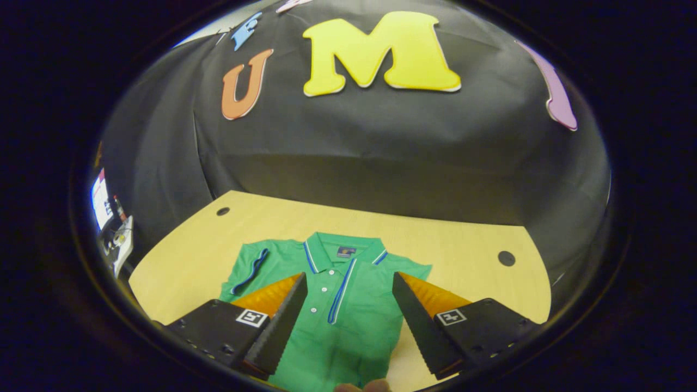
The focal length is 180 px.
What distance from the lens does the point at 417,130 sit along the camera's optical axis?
0.978 feet

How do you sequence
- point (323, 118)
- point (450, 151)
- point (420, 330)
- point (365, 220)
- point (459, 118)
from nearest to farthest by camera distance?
point (420, 330) → point (459, 118) → point (450, 151) → point (323, 118) → point (365, 220)

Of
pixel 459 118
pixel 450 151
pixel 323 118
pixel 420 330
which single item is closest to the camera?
pixel 420 330

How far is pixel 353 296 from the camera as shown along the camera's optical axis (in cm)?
26.8

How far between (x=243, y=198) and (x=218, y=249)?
30.9cm

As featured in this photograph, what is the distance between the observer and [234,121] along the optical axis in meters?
0.47

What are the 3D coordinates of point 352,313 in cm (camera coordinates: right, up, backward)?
(1.0, -18.0, -23.9)

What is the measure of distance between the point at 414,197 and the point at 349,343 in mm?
368

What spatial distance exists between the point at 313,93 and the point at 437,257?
0.50 metres

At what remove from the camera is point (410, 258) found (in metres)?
0.33

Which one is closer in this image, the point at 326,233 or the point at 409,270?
the point at 409,270

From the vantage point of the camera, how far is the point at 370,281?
289 millimetres

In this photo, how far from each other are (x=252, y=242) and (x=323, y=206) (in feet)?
0.77

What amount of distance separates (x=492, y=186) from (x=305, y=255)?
44.9 cm

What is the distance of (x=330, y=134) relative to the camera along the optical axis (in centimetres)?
37.8

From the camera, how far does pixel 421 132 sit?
0.30 metres

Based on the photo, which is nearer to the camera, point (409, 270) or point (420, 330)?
point (420, 330)

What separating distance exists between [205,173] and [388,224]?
953mm

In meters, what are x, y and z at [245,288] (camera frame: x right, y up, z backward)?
(-0.181, -0.156, -0.261)

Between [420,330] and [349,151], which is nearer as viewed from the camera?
[420,330]

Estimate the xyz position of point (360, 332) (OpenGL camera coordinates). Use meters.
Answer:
(0.022, -0.201, -0.207)

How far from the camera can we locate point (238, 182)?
25.28 inches

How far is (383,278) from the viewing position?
0.953 ft
